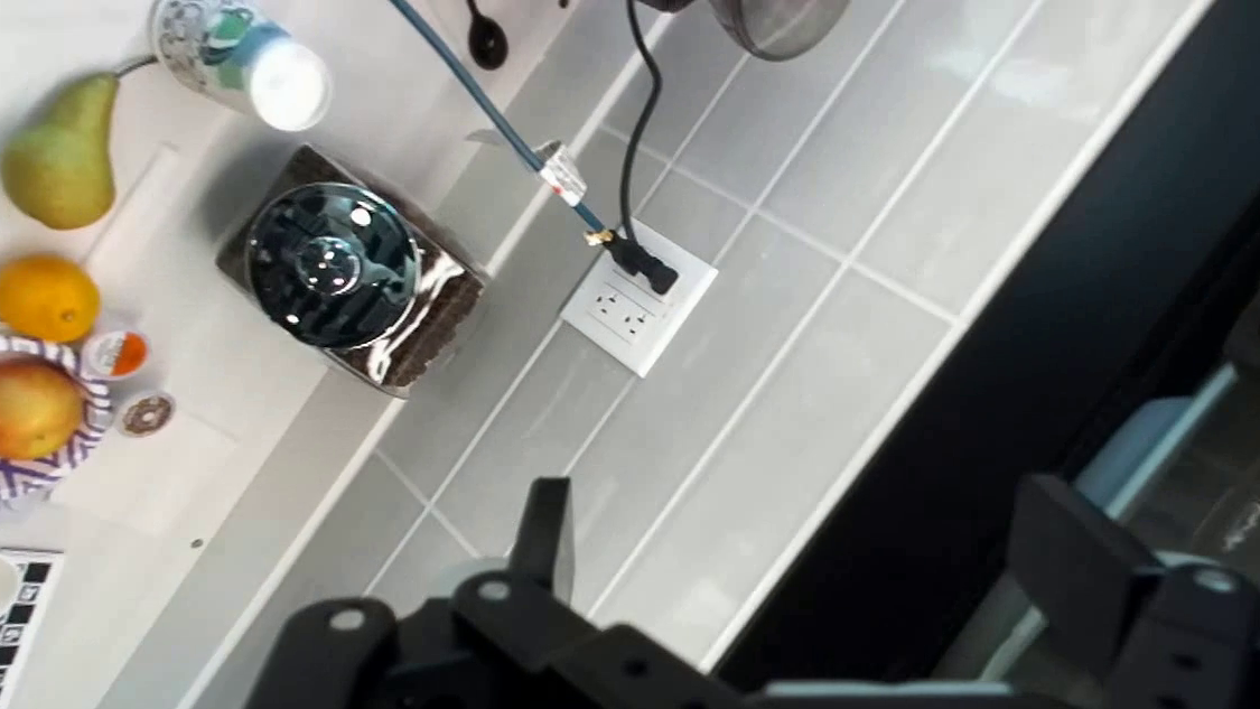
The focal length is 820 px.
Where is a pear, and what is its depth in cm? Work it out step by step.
Position in the image: (57, 175)
Endpoints: (56, 229), (61, 91)
Apparent span = √((61 - 56)² + (229 - 91)²) = 138 px
Physical span ≈ 9.8 cm
Depth = focal length × physical span / apparent span = 820 × 9.8 / 138 = 58.2 cm
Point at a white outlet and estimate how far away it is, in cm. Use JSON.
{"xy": [624, 317], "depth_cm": 75.2}
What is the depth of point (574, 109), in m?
0.829
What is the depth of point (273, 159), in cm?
72.2
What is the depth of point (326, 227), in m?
0.626
